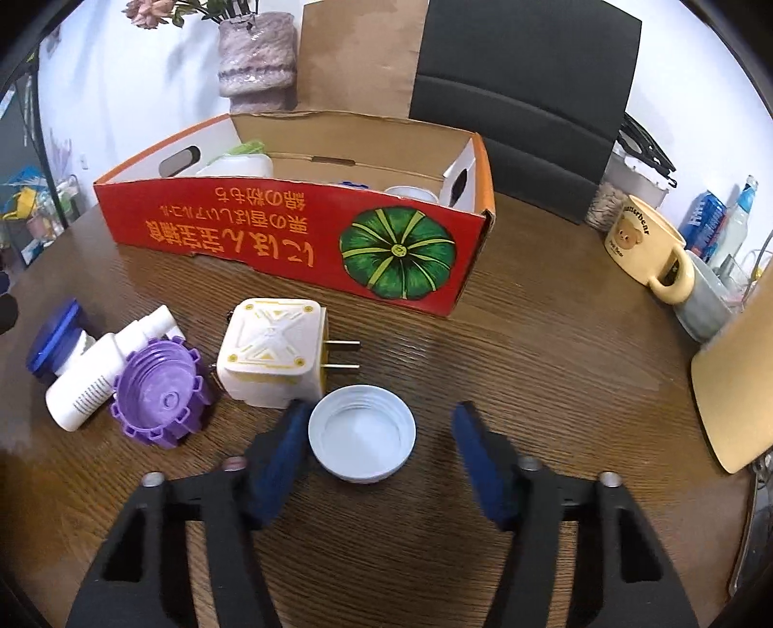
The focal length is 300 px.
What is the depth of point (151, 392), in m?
0.109
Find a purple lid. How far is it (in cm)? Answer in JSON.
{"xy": [162, 393], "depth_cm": 11.0}
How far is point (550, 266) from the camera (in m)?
0.227
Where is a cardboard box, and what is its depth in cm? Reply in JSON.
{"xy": [293, 225], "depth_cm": 14.4}
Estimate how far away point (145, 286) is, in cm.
16.5
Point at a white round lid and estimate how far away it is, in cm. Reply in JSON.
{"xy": [361, 428], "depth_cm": 10.7}
